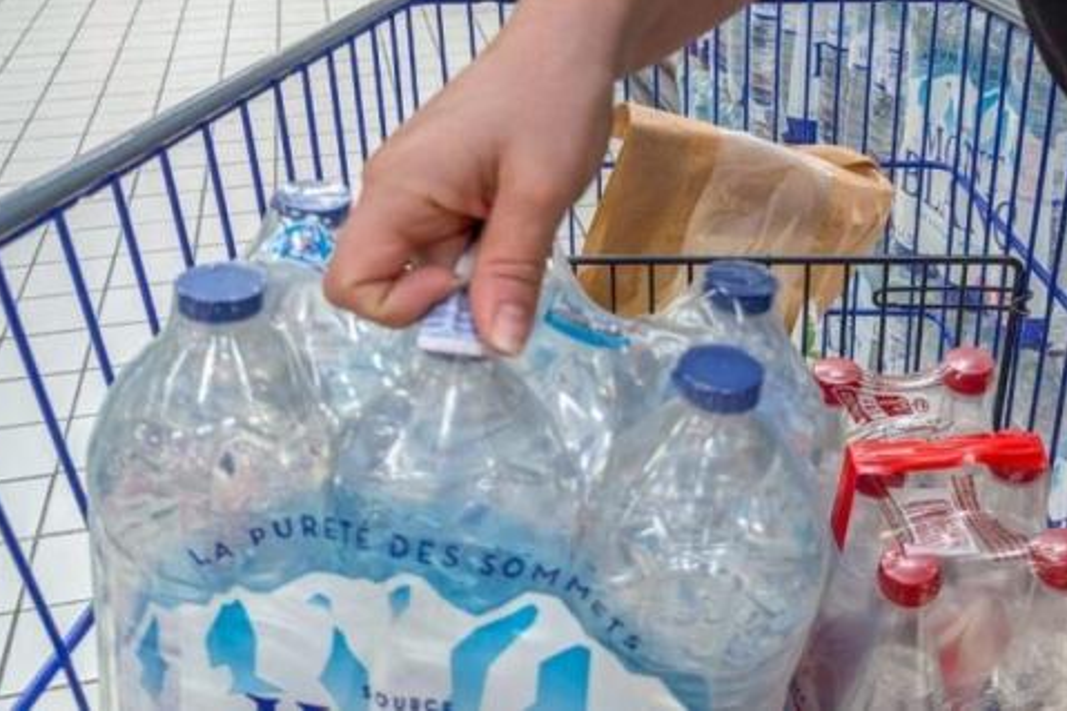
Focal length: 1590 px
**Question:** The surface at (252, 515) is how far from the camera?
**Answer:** around 59 cm

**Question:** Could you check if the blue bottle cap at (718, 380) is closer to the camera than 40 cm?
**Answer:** no

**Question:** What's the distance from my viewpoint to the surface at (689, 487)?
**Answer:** around 60 cm

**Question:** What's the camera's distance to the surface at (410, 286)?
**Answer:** around 55 cm

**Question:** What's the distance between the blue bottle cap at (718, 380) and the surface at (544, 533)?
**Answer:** around 9 cm

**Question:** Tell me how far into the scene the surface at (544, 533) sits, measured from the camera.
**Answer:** around 59 cm

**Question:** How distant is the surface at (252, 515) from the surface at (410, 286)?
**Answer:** around 12 cm

